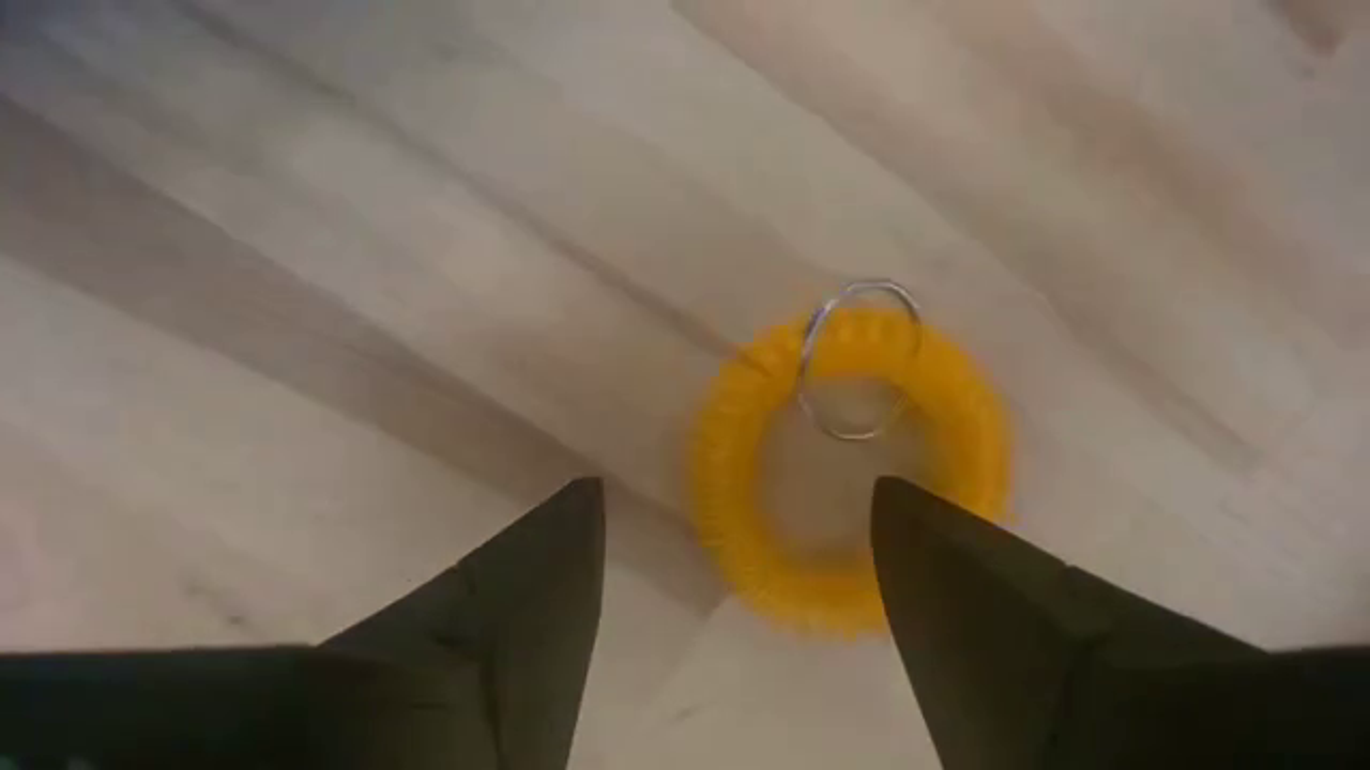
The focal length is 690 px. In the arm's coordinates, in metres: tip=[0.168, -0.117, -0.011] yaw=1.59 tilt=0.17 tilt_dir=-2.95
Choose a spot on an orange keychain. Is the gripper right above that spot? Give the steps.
Orange keychain: at (848, 471)
Going straight down, the gripper lands at: (743, 491)
Error right in the picture ~ 0.018 m
Error up in the picture ~ 0.003 m
Picture right, in the arm's axes = (cos(yaw), sin(yaw)) = (cos(1.59), sin(1.59)) = (-0.019, 1.000)
Picture up, in the arm's axes = (-sin(yaw), cos(yaw)) = (-1.000, -0.019)
Move = error right * picture right + error up * picture up = 0.018 * (-0.019, 1.000) + 0.003 * (-1.000, -0.019) = (-0.003, 0.018) m
New position = tip + move = (0.168, -0.117) + (-0.003, 0.018) = (0.165, -0.099) m
Distance to move = sqrt((-0.003)**2 + 0.018**2) = 0.018 m
Lined up (within 0.02 m)? 0.018 < 0.02, so yes
